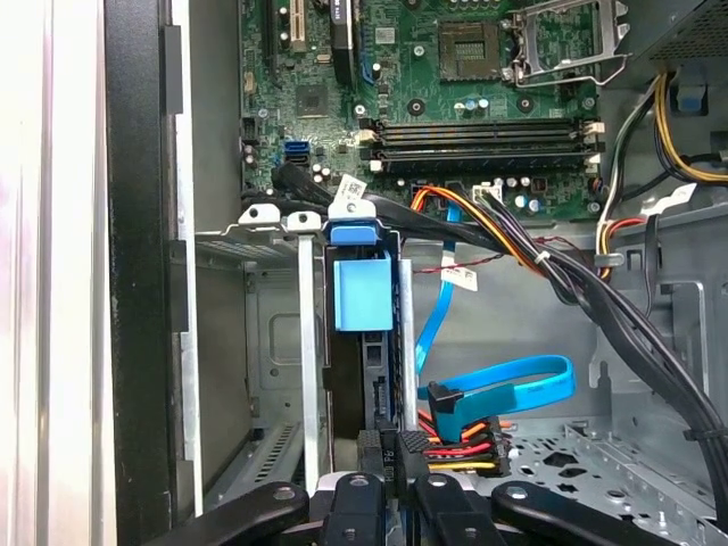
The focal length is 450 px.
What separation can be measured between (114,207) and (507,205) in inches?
9.41

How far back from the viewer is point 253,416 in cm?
31.7

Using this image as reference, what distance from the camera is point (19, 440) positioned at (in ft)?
1.067

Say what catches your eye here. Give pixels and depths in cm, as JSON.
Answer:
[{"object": "grey drive cage", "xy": [267, 340], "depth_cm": 32.1}, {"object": "disk", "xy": [361, 295], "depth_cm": 16.5}]

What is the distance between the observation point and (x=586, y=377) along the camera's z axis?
0.321 meters

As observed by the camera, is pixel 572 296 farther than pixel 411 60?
No

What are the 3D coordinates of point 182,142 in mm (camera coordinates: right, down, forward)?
(-63, -48, 157)

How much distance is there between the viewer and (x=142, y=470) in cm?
14.9

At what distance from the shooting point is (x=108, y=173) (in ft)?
0.495

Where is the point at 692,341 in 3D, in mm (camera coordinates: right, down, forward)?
(168, 32, 227)

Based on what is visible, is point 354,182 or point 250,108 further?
point 250,108

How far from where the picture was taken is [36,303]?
327 millimetres

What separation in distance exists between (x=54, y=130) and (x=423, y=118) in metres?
0.272

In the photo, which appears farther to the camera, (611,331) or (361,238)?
(611,331)

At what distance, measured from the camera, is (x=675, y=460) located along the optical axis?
249 mm

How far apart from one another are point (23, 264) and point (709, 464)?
429 mm

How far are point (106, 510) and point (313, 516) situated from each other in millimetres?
305

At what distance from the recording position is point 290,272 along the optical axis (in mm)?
322
